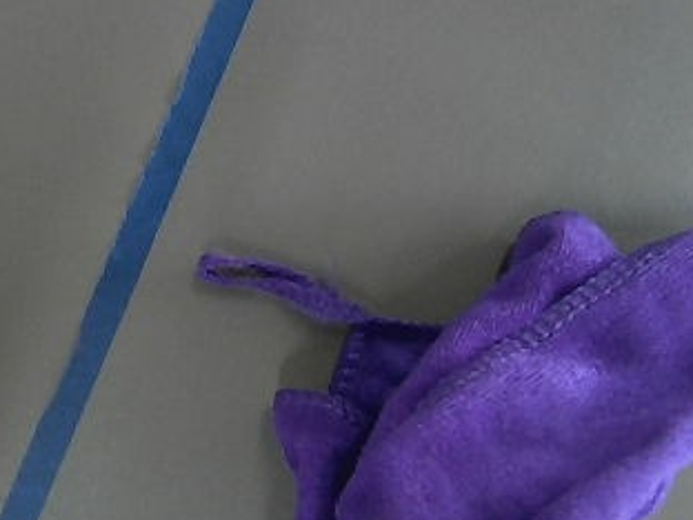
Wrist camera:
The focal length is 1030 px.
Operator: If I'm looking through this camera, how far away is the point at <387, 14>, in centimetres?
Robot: 28.1 centimetres.
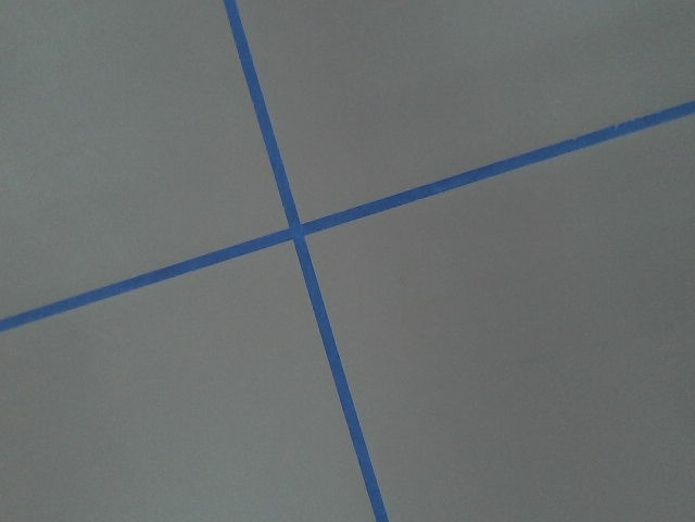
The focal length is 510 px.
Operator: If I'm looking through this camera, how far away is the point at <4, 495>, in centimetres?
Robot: 43.1 centimetres.
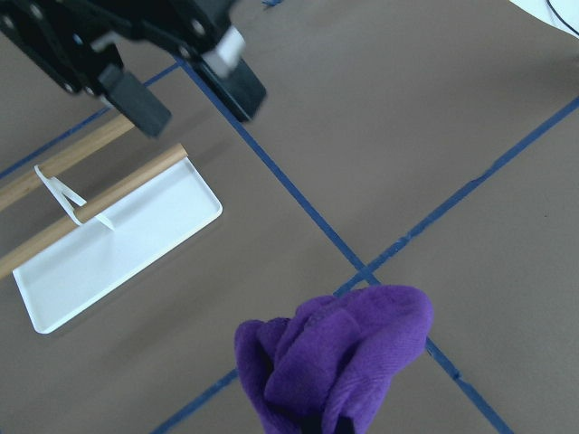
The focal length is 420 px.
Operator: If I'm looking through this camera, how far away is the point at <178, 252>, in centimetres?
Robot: 47.9 centimetres.
